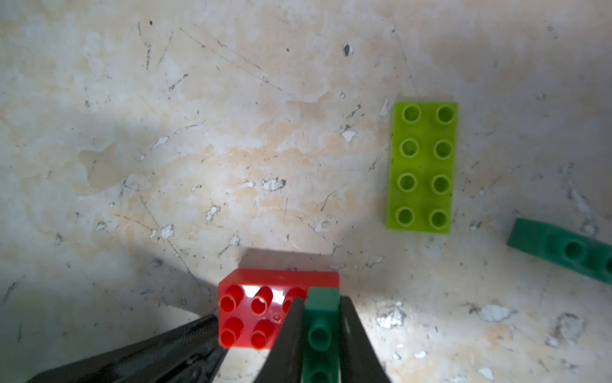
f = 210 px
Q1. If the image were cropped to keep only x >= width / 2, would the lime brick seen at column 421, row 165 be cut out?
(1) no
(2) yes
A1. (1)

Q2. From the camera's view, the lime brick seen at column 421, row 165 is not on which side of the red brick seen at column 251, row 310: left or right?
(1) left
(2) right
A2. (1)

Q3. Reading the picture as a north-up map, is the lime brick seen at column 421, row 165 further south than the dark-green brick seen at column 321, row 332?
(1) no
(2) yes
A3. (1)

